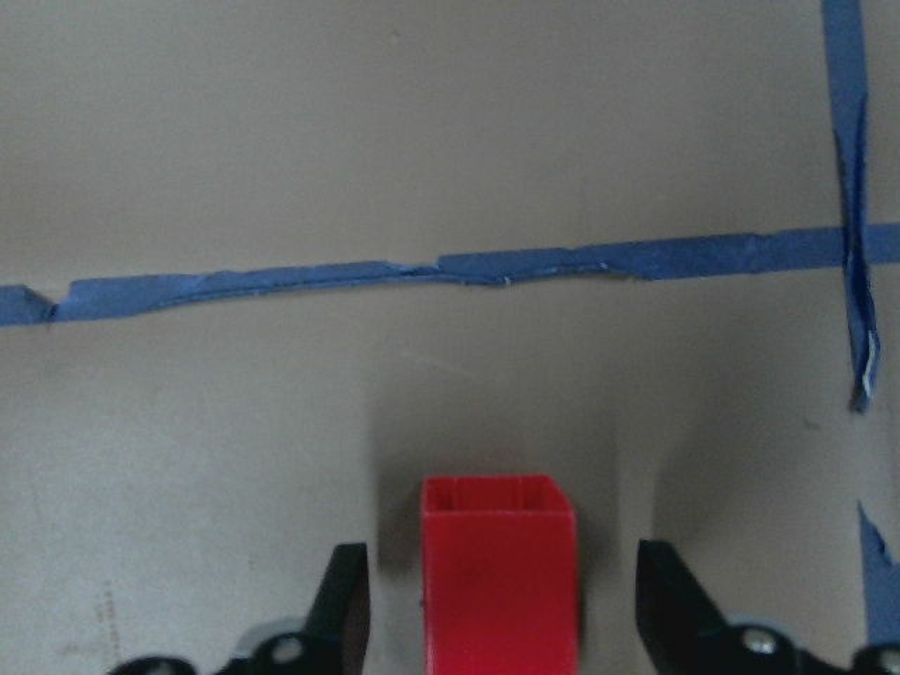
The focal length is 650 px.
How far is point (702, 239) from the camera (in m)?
0.163
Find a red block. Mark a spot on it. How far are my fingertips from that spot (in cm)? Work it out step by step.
Where the fingertips would meet: at (500, 573), depth ≈ 16.0 cm
Red block: at (498, 533), depth ≈ 13.1 cm
Ahead = object depth - fingertip depth = 13.1 - 16.0 = -2.9 cm
Right of the fingertips ≈ -0.3 cm
Down from the fingertips ≈ -1.8 cm
Distance = sqrt(ahead^2 + right^2 + down^2) = sqrt((-2.9)^2 + (-0.3)^2 + (-1.8)^2) = 3.4 cm
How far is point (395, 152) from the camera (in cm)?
16.1
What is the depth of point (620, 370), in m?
0.163
